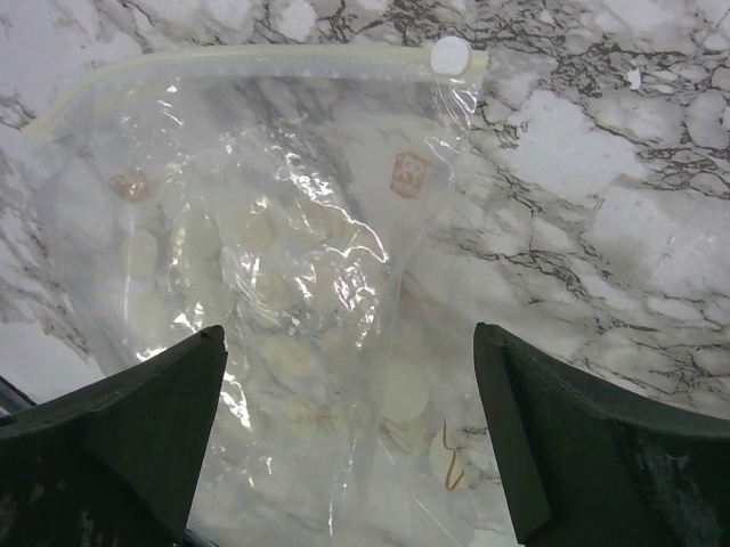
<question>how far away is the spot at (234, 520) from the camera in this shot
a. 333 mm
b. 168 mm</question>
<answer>a</answer>
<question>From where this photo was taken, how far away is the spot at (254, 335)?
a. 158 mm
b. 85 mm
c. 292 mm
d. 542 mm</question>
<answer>c</answer>
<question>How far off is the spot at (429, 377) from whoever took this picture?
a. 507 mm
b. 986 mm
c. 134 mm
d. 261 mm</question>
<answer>d</answer>
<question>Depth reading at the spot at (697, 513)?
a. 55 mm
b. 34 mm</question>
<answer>a</answer>
